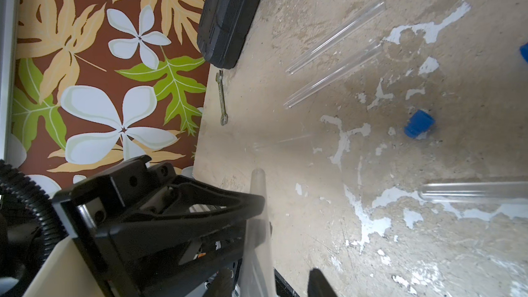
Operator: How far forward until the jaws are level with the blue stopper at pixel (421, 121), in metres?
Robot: That'd be 0.114 m.
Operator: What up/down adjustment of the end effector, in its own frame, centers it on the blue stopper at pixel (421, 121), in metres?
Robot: Shift 0.035 m up.
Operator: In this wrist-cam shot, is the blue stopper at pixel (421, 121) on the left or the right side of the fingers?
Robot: It's right for the blue stopper at pixel (421, 121).
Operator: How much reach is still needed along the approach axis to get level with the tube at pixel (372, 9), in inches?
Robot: About 8.7 in, forward only.
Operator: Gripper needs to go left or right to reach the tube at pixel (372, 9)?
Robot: The answer is right.
